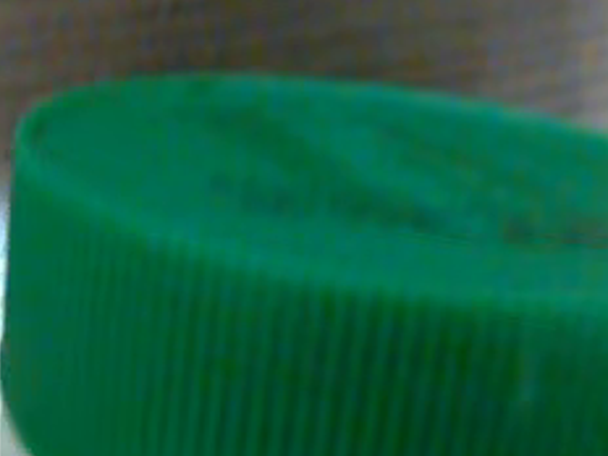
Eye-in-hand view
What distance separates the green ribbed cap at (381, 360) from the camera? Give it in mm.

About 65 mm.

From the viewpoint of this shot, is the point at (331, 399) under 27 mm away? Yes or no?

No.

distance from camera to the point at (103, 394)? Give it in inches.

About 2.8 in.

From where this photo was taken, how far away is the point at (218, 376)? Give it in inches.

About 2.6 in.

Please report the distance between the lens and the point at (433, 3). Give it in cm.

About 10.8 cm.

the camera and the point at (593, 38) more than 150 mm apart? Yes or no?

No.

